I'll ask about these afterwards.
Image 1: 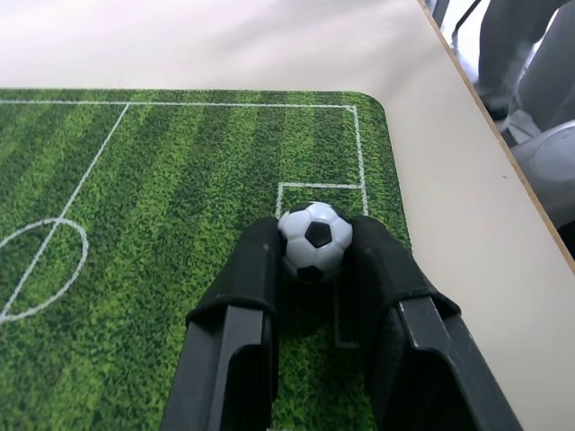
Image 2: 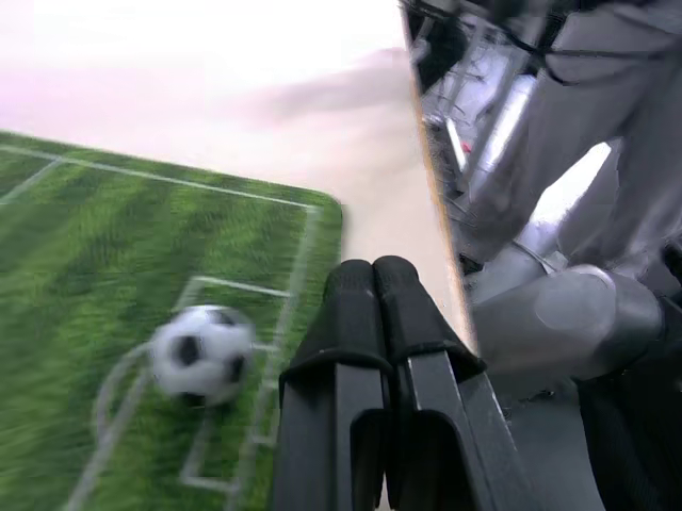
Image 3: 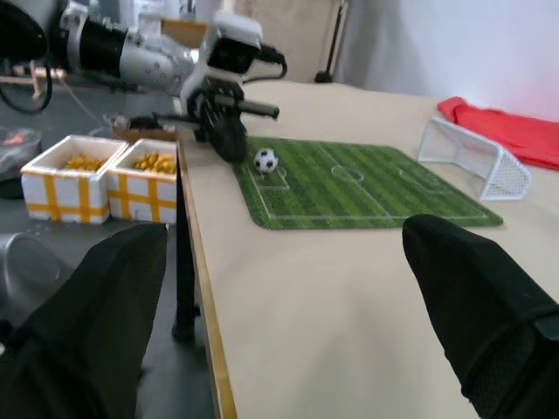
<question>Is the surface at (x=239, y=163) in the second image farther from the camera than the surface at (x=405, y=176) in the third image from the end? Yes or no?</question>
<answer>Yes</answer>
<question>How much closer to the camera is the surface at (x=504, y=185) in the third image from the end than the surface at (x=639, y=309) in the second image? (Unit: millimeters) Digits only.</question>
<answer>189</answer>
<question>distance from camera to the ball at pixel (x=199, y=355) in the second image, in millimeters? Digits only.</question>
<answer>91</answer>
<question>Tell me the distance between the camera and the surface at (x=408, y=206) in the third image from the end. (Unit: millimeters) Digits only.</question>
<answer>122</answer>
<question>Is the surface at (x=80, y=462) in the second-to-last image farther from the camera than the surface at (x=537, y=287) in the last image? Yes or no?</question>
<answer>Yes</answer>
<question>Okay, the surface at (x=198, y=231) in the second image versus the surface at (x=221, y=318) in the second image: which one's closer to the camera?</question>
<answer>surface at (x=221, y=318) in the second image</answer>
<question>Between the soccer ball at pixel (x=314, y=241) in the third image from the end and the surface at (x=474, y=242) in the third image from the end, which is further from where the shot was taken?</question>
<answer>surface at (x=474, y=242) in the third image from the end</answer>
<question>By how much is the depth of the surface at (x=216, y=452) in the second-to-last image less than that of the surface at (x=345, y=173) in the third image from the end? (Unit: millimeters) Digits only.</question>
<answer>38</answer>
